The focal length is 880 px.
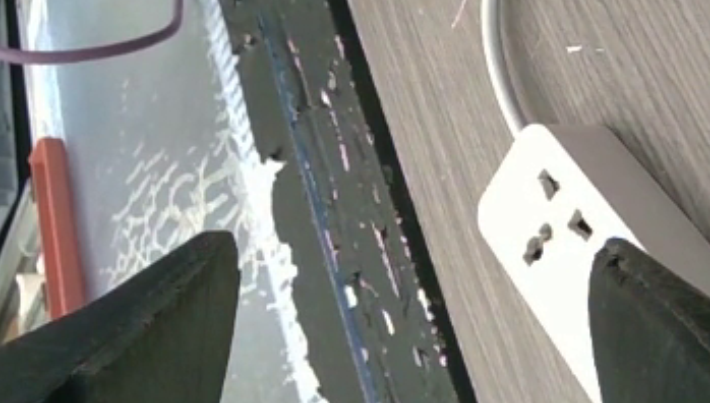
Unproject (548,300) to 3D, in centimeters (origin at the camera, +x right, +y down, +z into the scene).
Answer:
(6.2, 3.1, 27.9)

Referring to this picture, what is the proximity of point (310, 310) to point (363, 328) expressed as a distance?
0.156ft

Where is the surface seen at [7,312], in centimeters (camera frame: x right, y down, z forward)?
(-39.2, 12.4, 104.0)

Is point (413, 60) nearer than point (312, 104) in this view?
Yes

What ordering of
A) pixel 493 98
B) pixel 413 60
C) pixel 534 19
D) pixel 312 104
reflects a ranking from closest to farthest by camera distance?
pixel 534 19, pixel 493 98, pixel 413 60, pixel 312 104

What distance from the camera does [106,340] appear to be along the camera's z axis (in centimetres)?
9.9

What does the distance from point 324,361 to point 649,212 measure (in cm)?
23.2

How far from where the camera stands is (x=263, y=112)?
0.516 m

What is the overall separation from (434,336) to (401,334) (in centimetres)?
2.6

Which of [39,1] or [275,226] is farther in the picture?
[39,1]

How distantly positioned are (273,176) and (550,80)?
21.8 centimetres

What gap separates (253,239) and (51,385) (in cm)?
44.1

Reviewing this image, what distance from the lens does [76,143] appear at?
860 millimetres

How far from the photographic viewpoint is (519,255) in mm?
291

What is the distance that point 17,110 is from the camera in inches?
45.70

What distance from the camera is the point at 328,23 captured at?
45.9 cm

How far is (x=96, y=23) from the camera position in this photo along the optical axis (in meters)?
0.811

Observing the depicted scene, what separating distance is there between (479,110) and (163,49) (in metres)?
0.364

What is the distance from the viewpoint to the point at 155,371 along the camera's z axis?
4.36 inches

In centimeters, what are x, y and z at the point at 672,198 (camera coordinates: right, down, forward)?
(10.2, -0.1, 27.4)

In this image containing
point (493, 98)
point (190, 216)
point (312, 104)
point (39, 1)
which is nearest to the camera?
point (493, 98)

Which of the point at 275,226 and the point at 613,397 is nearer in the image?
the point at 613,397

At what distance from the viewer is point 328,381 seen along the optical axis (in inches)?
17.78
